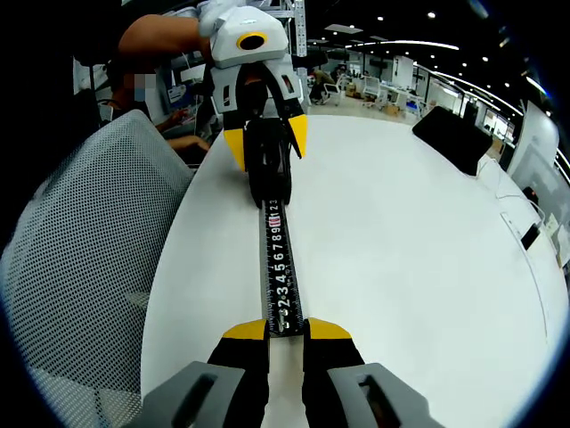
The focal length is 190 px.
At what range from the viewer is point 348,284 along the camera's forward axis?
14.6cm

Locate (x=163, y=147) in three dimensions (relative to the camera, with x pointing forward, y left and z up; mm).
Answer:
(238, 200, 127)

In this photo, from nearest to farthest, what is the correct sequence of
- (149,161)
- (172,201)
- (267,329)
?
1. (267,329)
2. (149,161)
3. (172,201)

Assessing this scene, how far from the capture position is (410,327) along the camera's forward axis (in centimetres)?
11.3

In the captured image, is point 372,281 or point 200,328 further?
point 372,281

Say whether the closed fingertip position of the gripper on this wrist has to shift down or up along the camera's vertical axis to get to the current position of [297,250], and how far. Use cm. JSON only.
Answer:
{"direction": "up", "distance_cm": 4.0}

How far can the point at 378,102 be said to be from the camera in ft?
9.82

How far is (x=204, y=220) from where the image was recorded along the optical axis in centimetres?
20.3

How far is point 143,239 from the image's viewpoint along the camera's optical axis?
7.32 inches

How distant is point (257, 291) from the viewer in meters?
0.15

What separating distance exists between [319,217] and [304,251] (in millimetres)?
47

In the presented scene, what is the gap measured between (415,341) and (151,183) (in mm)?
352

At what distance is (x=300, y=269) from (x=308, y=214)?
67 mm

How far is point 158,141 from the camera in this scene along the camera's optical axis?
228 millimetres

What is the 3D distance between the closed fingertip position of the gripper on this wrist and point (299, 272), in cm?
3.9

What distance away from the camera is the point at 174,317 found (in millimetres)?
127

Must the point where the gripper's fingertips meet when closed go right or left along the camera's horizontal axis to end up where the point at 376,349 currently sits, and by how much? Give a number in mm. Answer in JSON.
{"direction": "right", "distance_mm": 63}

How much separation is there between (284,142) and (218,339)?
19.4cm

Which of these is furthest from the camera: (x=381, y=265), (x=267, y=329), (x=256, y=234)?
(x=256, y=234)

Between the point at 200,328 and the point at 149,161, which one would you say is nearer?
the point at 200,328

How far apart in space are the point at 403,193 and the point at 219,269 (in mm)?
244

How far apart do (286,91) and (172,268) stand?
0.718ft

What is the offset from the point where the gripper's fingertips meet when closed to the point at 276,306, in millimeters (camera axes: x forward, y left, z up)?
(-3, 11, 6)

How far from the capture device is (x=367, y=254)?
16.4 centimetres

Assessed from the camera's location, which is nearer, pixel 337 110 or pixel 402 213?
pixel 402 213

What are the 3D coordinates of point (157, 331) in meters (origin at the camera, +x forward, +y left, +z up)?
(0.117, 0.113, -0.092)

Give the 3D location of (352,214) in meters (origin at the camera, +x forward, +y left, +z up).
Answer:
(0.199, -0.072, 0.013)
